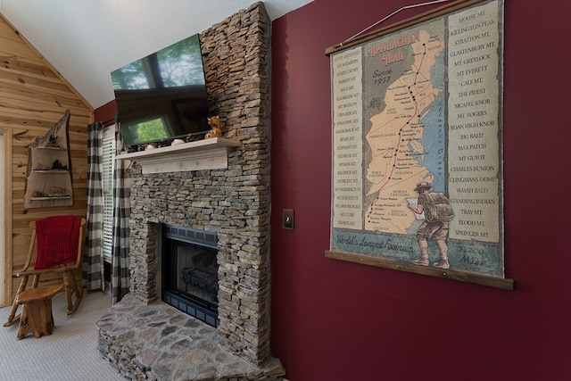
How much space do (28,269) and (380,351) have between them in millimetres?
3674

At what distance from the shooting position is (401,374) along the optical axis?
1305 mm

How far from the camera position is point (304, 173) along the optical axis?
162 cm

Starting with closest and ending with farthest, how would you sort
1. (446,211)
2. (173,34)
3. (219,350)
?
(446,211)
(219,350)
(173,34)

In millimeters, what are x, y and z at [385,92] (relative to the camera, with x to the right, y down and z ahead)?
(507, -495, 1319)

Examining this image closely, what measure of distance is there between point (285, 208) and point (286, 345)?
896 mm

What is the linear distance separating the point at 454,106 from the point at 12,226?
4.44m

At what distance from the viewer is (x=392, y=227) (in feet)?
4.28

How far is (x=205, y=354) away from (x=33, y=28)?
389 centimetres

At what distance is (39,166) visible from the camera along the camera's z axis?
3.19m

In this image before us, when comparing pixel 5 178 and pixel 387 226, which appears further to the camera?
pixel 5 178

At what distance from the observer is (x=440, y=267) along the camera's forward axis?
3.87 feet

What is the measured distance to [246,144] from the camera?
67.6 inches

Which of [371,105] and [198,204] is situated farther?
[198,204]

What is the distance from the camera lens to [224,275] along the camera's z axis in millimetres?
1840

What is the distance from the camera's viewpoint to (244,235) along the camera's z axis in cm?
174

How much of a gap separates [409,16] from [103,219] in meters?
3.91

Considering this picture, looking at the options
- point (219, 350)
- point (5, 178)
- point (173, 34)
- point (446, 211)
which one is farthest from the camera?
point (5, 178)

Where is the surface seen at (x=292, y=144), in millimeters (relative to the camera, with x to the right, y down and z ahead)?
(43, -290, 1668)

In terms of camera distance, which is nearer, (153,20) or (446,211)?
(446,211)

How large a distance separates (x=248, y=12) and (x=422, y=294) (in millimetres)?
1932

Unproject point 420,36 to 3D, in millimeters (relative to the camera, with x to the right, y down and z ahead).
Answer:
(632, -721, 1222)

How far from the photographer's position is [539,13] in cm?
100
